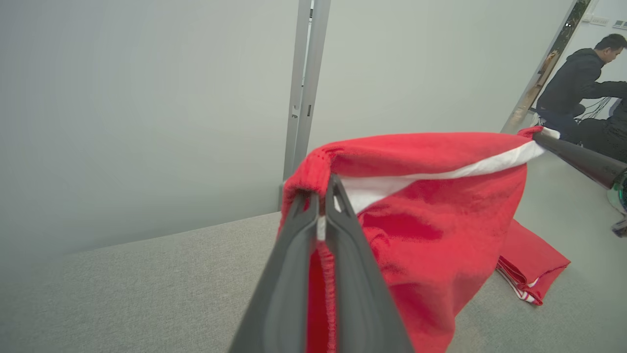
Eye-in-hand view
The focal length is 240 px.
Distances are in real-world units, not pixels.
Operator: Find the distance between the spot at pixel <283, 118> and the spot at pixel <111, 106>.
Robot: ~0.39m
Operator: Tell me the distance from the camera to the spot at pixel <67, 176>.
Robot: ~0.52m
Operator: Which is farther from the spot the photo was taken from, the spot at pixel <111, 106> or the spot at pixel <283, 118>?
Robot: the spot at pixel <283, 118>
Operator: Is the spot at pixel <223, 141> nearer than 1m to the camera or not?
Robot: yes
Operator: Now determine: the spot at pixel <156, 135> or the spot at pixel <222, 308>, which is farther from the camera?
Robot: the spot at pixel <156, 135>
